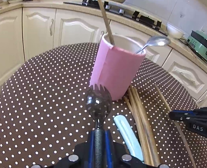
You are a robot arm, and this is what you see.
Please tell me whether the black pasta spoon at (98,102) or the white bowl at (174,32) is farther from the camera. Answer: Farther: the white bowl
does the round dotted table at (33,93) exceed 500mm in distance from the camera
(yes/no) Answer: no
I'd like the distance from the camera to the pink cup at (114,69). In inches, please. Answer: Its depth is about 7.5in.
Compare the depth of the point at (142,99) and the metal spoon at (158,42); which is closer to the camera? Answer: The metal spoon at (158,42) is closest.
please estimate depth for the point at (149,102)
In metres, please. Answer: It's roughly 0.269m from the lens.
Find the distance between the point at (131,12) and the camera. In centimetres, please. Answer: 72.7cm from the camera.
